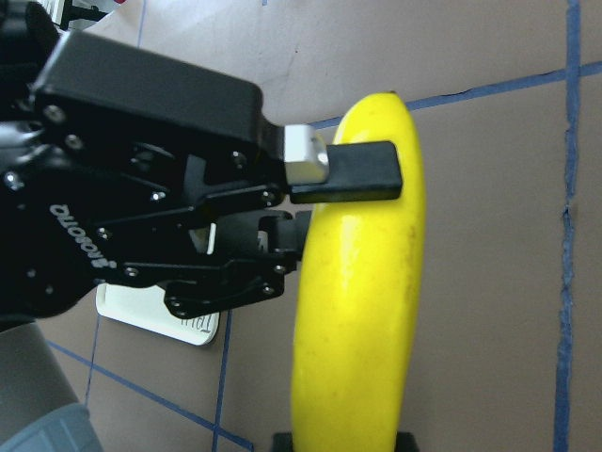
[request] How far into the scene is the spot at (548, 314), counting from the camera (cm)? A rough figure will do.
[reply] 34 cm
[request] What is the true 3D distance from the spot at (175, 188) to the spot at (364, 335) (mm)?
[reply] 82 mm
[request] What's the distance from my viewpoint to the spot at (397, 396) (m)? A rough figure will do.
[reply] 0.14 m
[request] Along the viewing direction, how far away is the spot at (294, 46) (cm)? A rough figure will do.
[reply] 59 cm
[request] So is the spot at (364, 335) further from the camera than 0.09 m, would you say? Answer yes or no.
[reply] Yes
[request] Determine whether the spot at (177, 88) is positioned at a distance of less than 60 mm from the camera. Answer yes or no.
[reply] No
